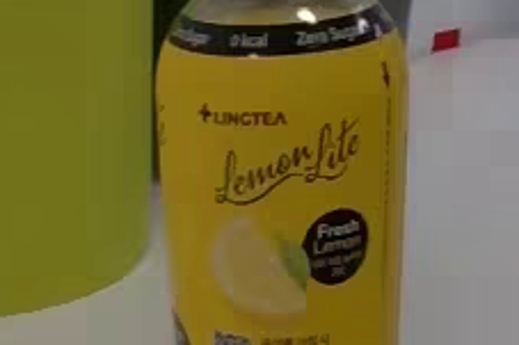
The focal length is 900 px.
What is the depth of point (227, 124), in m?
0.204
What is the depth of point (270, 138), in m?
0.202
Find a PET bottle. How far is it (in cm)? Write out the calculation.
Location: (284, 231)
Edges: (165, 211), (403, 211)
Apparent size = 403 - 165 = 238 px
Actual size ~ 6.0 cm
Distance = focal length * actual size / apparent size = 900 * 6.0 / 238 = 22.7 cm
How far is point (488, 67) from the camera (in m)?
0.799
